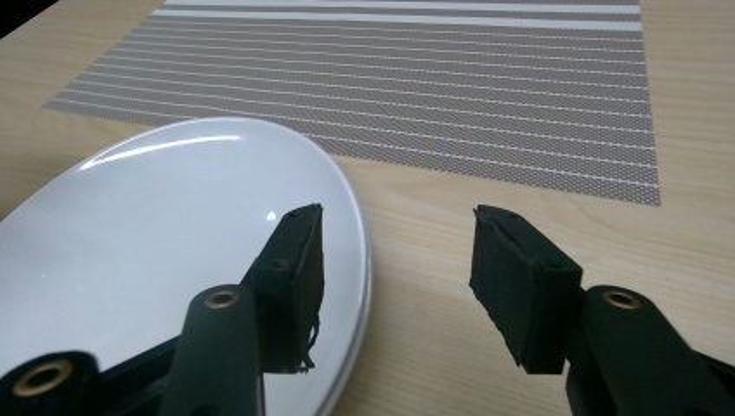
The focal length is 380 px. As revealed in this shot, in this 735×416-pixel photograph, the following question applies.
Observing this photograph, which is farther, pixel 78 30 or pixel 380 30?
pixel 78 30

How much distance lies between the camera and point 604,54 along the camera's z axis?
0.815 ft

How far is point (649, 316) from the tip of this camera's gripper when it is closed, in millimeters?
64

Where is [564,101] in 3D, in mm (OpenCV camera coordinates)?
(120, -65, 229)

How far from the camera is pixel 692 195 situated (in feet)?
0.588

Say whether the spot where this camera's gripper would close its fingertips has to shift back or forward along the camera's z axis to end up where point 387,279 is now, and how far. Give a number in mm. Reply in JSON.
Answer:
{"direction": "forward", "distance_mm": 67}

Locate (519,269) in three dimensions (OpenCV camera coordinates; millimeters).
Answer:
(31, 13, 76)

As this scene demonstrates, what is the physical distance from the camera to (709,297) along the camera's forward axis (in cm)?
15.2

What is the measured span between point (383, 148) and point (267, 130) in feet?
0.224

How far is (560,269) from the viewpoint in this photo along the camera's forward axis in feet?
0.227

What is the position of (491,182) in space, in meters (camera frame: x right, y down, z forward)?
(0.067, -0.013, 0.202)

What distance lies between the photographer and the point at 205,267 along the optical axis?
0.638ft

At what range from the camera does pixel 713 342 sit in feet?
0.469

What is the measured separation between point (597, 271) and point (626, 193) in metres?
0.048

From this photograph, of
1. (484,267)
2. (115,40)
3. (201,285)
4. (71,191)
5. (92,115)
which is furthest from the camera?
(115,40)

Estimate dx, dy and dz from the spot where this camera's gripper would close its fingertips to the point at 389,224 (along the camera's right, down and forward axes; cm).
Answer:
(0.3, 0.2, 8.4)

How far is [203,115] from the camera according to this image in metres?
0.277

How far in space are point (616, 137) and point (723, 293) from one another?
0.301 ft

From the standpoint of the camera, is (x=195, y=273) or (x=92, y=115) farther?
(x=92, y=115)

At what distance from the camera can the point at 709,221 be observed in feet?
0.560

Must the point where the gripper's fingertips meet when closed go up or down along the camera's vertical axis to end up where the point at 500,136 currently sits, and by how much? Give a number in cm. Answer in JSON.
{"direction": "up", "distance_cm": 4.8}

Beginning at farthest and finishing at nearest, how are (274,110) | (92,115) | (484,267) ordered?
(92,115), (274,110), (484,267)

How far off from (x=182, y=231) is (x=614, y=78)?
27.4 centimetres

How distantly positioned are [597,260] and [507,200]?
0.161 feet

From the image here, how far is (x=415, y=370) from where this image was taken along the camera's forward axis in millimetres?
154

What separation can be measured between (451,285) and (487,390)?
45 mm

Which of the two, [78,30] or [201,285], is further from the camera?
[78,30]
